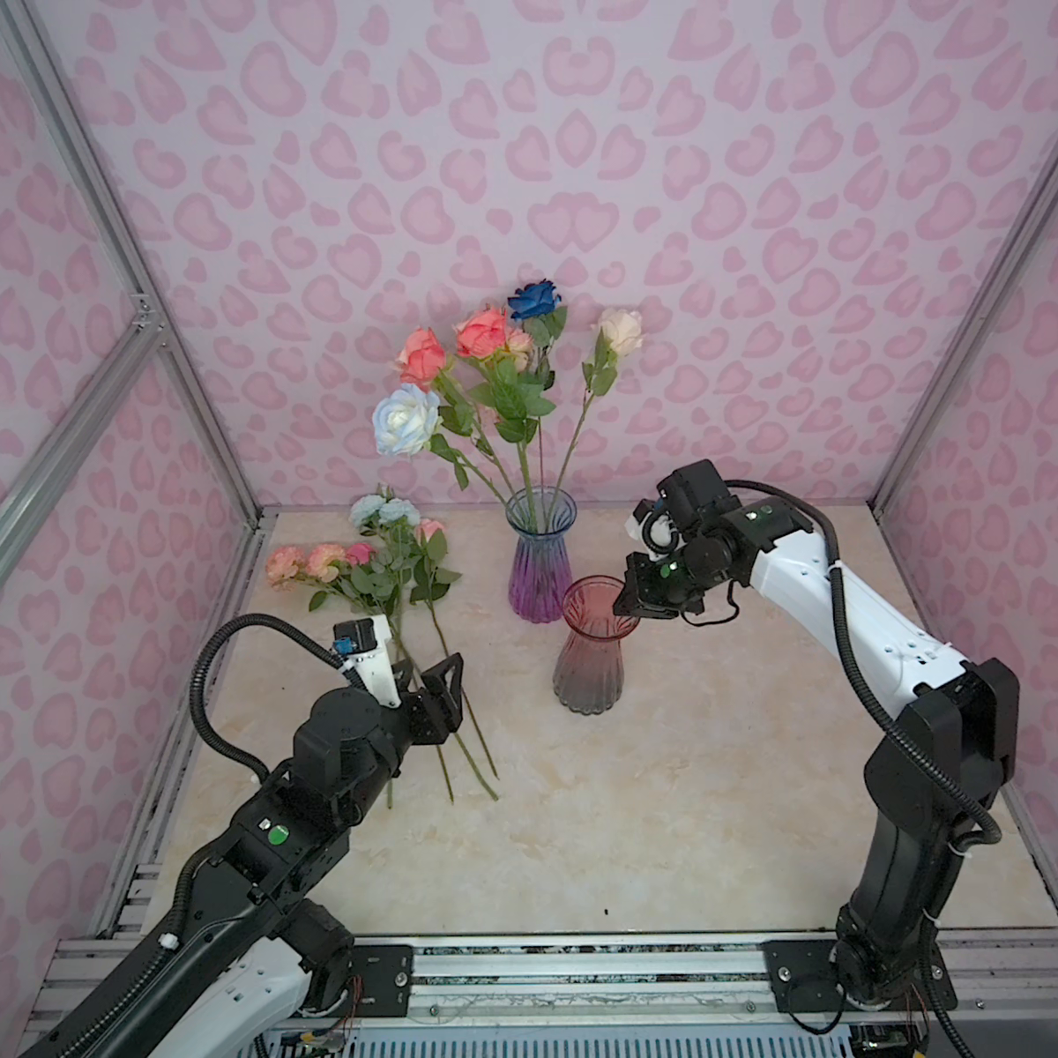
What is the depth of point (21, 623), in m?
0.736
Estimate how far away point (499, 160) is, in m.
0.838
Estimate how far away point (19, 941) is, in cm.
72.4
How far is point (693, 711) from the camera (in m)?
0.968
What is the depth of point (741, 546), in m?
0.615
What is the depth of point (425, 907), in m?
0.805
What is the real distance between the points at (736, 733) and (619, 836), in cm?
23.1
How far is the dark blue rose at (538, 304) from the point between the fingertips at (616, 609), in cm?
41.4
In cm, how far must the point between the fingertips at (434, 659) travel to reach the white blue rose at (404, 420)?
26.5
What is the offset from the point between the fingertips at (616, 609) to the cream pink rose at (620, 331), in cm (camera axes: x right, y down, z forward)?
0.7, -36.5, 1.7
